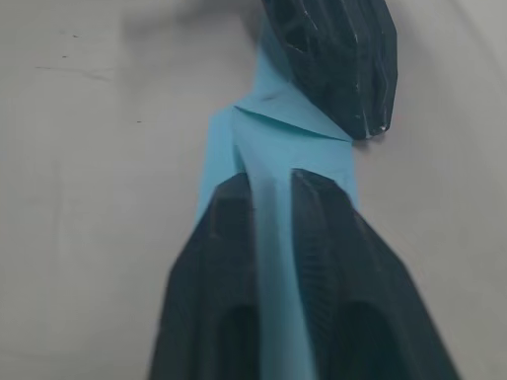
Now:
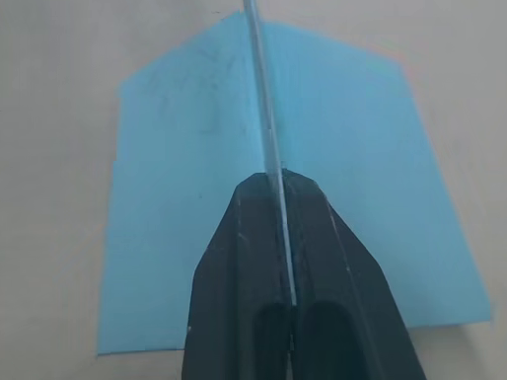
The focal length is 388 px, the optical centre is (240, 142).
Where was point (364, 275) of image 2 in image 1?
on the gripper
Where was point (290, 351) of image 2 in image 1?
on the gripper
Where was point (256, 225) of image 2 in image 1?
moved
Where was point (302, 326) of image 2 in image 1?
on the gripper
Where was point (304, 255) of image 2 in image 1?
on the gripper
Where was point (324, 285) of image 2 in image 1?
on the gripper
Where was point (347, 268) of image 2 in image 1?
on the gripper
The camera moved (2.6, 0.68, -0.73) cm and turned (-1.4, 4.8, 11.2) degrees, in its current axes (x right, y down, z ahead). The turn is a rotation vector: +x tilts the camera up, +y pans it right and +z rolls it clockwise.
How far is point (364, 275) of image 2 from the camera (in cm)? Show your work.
Same point in image 1: it moves with the camera, so can't triangulate
Depth by eye ≈ 6.3 cm
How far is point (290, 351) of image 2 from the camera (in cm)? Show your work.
Same point in image 1: it moves with the camera, so can't triangulate
Depth by eye ≈ 6.3 cm
